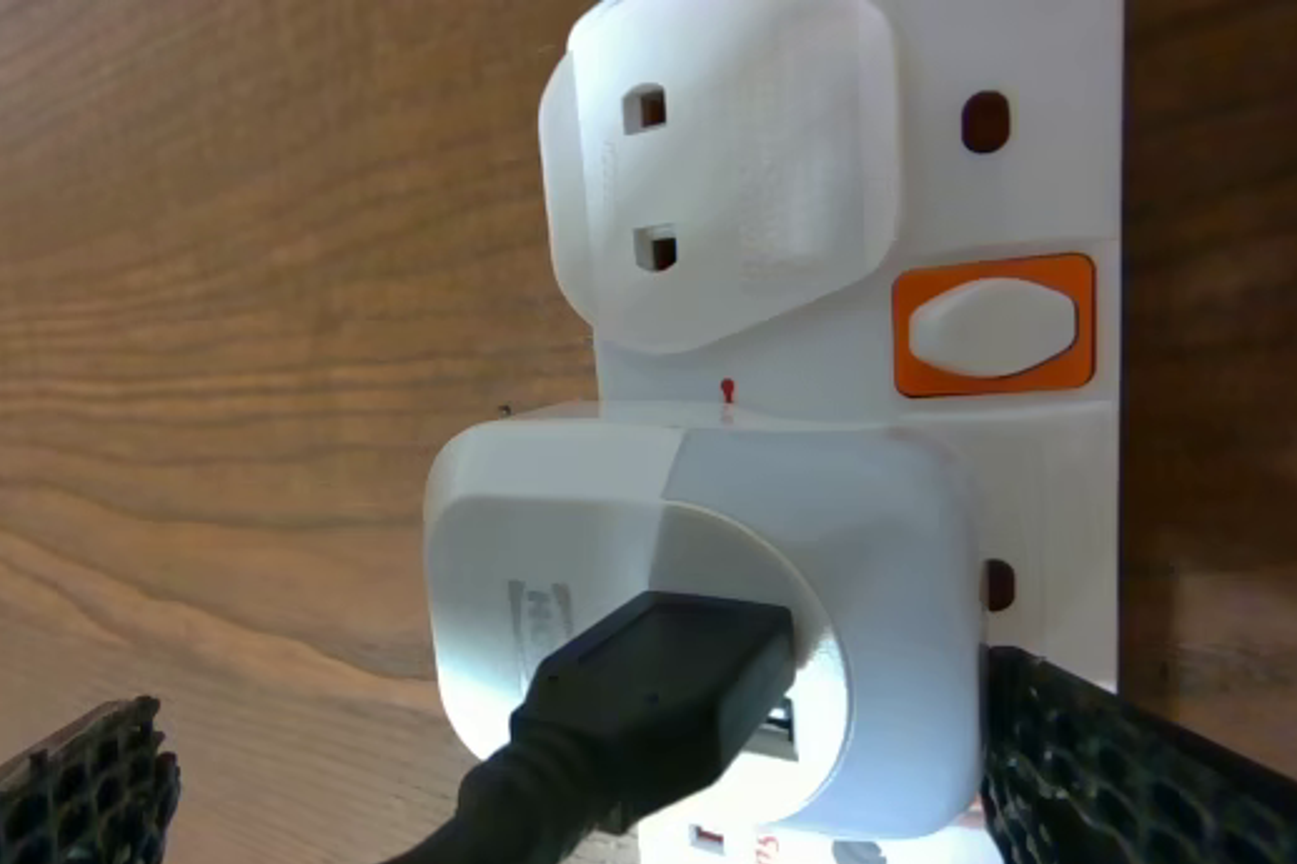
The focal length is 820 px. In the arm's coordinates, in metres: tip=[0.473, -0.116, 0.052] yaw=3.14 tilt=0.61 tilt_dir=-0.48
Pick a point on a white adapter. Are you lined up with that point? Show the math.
White adapter: at (835, 161)
Where the gripper would land, going straight down: (711, 597)
Error right in the picture ≈ 0.025 m
Error up in the picture ≈ 0.068 m
Picture right, in the arm's axes = (cos(yaw), sin(yaw)) = (cos(3.14), sin(3.14)) = (-1.000, 0.002)
Picture up, in the arm's axes = (-sin(yaw), cos(yaw)) = (-0.002, -1.000)
Move = error right × picture right + error up × picture up = 0.025 × (-1.000, 0.002) + 0.068 × (-0.002, -1.000) = (-0.025, -0.068) m
Target = tip + move = (0.473, -0.116) + (-0.025, -0.068) = (0.448, -0.184) m
Length of the move = √((-0.025)² + (-0.068)²) = 0.072 m
Lined up (within 0.02 m)? 0.072 ≥ 0.02, so no
